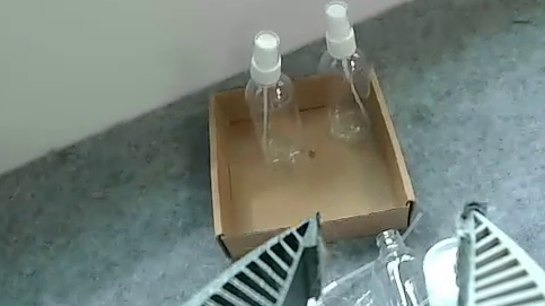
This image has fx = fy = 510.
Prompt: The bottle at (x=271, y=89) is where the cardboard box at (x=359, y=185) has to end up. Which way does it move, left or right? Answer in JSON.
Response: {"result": "left"}

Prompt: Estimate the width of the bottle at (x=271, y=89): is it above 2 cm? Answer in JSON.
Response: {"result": true}

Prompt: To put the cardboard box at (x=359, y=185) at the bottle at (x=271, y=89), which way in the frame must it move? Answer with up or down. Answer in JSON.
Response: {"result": "up"}

